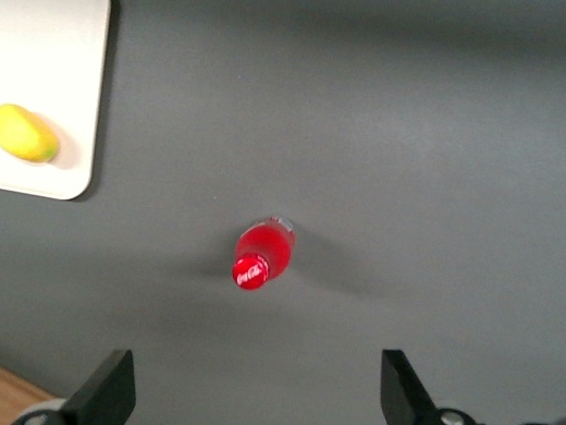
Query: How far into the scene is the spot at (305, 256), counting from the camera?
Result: 19.5 inches
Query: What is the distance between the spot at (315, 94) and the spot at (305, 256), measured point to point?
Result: 7.4 inches
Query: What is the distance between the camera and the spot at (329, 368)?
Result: 19.8 inches
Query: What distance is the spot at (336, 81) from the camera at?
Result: 18.7 inches
